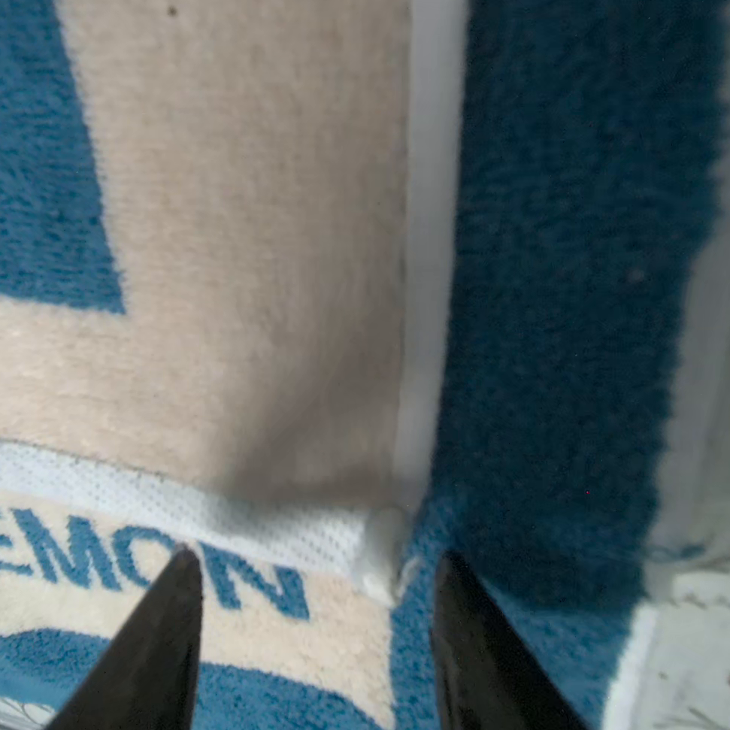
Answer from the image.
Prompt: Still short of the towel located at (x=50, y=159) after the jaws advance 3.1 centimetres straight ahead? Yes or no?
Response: No.

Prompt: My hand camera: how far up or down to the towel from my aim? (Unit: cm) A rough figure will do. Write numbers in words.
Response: Seven centimetres up.

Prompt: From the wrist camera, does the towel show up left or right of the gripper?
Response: Left.

